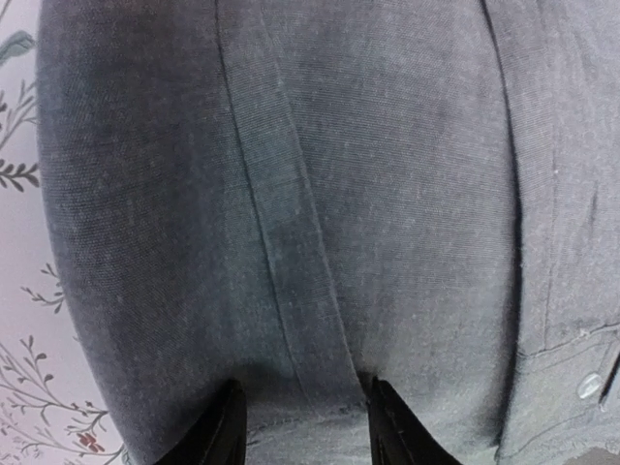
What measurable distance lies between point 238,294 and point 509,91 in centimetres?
8.5

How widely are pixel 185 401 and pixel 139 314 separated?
0.097 feet

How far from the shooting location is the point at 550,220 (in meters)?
0.072

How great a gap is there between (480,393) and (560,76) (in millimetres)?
100

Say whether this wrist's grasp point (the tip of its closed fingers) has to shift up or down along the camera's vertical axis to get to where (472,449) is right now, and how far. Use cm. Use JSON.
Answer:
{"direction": "down", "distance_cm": 3.8}

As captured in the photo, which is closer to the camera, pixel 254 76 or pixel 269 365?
pixel 254 76

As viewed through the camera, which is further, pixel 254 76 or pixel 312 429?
pixel 312 429

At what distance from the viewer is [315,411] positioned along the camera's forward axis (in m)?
0.094

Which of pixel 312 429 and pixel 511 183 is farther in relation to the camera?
pixel 312 429

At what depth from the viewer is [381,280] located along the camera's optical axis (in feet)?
0.264

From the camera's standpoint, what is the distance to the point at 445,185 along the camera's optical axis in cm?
7.3

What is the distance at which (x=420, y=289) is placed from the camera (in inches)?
3.17

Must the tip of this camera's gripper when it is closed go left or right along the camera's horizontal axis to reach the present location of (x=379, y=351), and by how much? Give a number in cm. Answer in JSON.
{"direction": "right", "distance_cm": 2.0}

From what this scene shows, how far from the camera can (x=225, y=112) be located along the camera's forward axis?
71mm

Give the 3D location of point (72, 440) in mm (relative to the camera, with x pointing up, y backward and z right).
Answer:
(-108, -114, -119)

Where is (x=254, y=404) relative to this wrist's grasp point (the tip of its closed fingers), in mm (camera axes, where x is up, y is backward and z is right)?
(-4, 1, -17)

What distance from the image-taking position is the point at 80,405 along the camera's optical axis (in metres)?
0.104

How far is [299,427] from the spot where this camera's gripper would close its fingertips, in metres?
0.015

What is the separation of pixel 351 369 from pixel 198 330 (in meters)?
0.044

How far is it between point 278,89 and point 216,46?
1.8 cm

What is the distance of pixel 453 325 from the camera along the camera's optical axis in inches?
3.29

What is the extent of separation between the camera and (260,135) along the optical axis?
7.2 cm

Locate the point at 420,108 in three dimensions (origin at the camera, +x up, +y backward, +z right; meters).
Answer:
(0.027, -0.068, 0.025)

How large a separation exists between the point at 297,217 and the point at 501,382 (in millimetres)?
88

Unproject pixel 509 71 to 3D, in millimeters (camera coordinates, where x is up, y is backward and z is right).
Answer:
(38, -63, 48)
